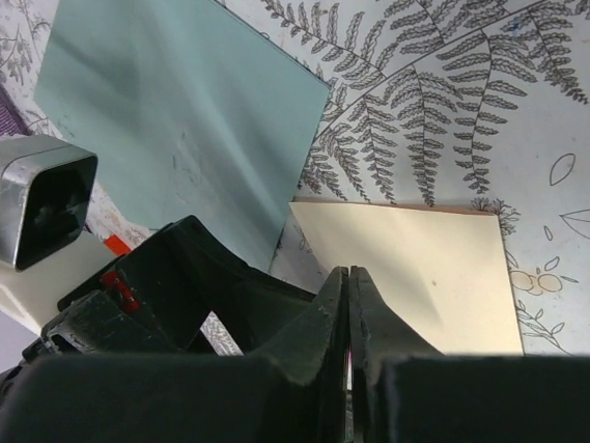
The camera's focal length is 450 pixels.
Is point (153, 198) farther from the camera than the letter at (418, 269)? (Y/N) Y
Camera-to-envelope at (177, 113) range in millimeters? Roughly is fine. Answer in a sentence. The envelope at (177, 113) sits about 243mm away.
How far is it from point (21, 334) over to the envelope at (177, 113) in millimeters? Roughly is fine. Tell me briefly. Around 642mm.
what depth is point (509, 337) at
[millimeters] Roughly is fine. Tell me briefly. Roughly 176mm from the viewpoint.
Estimate the camera's range to point (21, 334). [millimeters] Roughly is fine. Answer in a sentence. I'd estimate 731mm.
Distance of point (539, 188) from the lens in millimeters? Roughly is fine. Answer in a sentence. I'd estimate 132mm.
